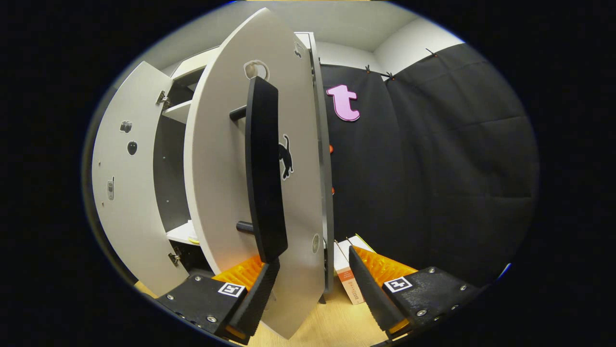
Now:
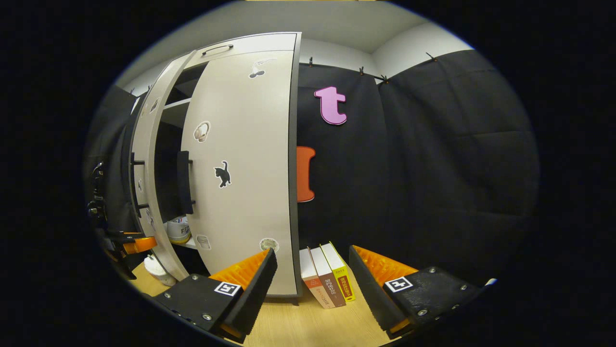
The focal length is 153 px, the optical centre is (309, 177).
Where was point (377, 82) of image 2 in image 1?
[384, 79]
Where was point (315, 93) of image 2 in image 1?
[328, 92]
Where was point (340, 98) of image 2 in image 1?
[352, 95]
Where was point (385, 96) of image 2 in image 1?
[393, 92]
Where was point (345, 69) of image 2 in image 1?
[351, 67]
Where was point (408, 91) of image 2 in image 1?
[414, 85]
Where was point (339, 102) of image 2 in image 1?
[350, 99]
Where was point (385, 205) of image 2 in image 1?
[403, 199]
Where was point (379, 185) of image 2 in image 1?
[396, 179]
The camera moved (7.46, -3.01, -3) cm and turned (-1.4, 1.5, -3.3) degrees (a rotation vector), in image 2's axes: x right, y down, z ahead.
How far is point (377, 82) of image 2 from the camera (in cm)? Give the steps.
Same point in image 1: (384, 79)
Lens distortion: too large to triangulate
Depth ~ 86.0 cm
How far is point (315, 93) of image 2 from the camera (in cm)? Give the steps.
Same point in image 1: (328, 92)
Lens distortion: too large to triangulate
Depth ~ 74.2 cm
